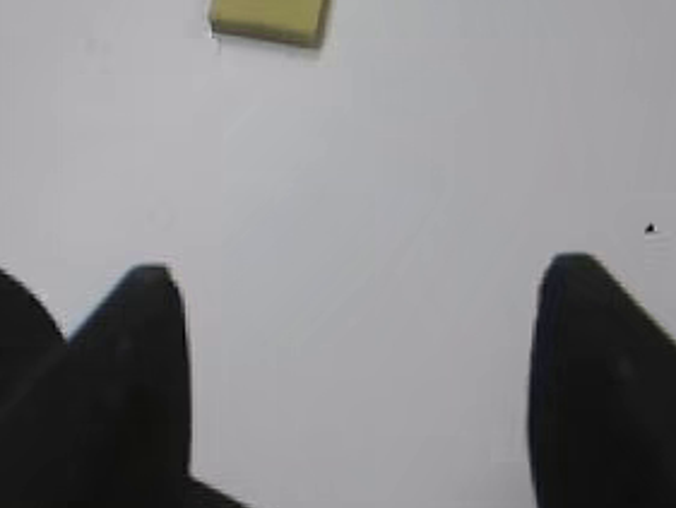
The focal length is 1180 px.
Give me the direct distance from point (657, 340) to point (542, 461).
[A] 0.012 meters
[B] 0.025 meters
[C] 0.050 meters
B
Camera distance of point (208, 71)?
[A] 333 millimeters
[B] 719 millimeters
A
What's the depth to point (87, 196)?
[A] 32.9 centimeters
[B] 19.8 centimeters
A
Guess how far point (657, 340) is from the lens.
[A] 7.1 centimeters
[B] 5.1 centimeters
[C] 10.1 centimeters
C
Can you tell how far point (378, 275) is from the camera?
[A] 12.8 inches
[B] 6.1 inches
A
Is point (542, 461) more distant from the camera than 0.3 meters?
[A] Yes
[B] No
B
